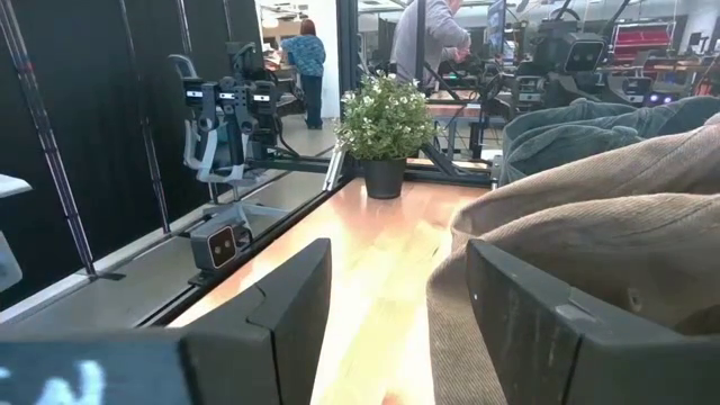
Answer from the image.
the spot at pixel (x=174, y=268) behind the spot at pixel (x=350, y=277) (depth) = 1692 mm
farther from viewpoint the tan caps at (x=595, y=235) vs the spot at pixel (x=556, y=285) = the tan caps at (x=595, y=235)
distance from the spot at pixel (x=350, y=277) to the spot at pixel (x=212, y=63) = 2689 mm
